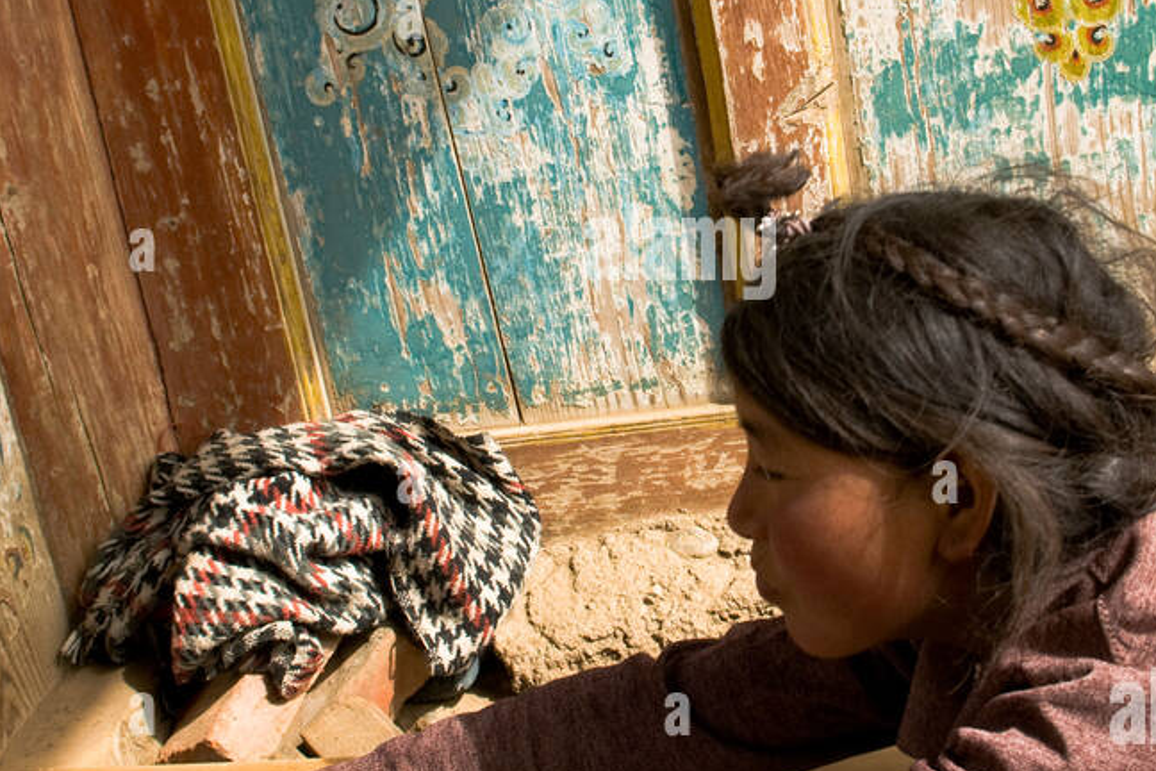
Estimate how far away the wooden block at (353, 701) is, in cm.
306.1
